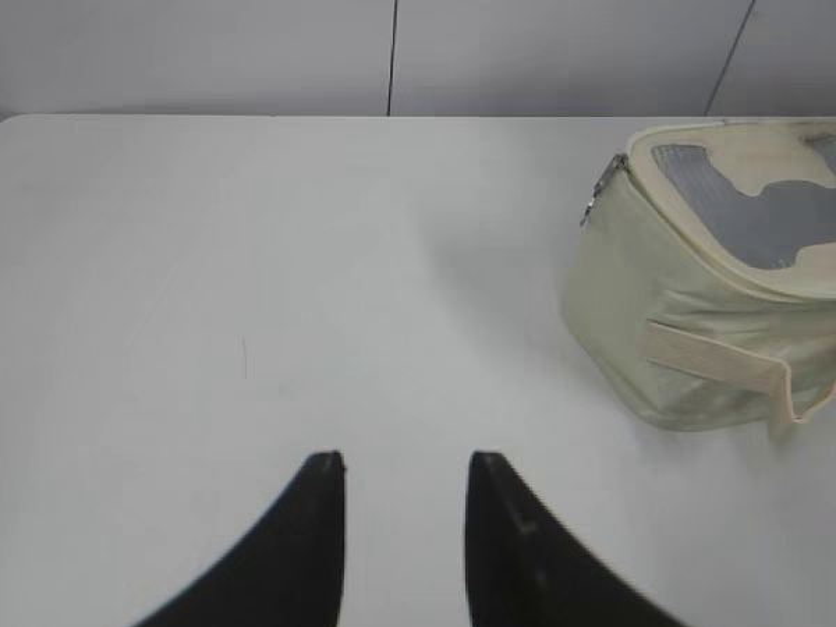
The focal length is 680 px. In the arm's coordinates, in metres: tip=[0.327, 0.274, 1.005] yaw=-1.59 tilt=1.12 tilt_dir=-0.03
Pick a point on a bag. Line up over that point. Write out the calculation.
Bag: at (704, 307)
Where the gripper would land: below the picture
Offset right in the picture: about 0.168 m
Offset up in the picture: about 0.199 m
Picture right, in the arm's axes = (cos(yaw), sin(yaw)) = (cos(-1.59), sin(-1.59)) = (-0.019, -1.000)
Picture up, in the arm's axes = (-sin(yaw), cos(yaw)) = (1.000, -0.019)
Move = offset right * picture right + offset up * picture up = 0.168 * (-0.019, -1.000) + 0.199 * (1.000, -0.019) = (0.196, -0.172) m
New position = tip + move = (0.327, 0.274) + (0.196, -0.172) = (0.523, 0.102) m
Length of the move = sqrt(0.196^2 + (-0.172)^2) = 0.261 m
Lined up before the move (within 0.02 m)? 0.261 >= 0.02, so no
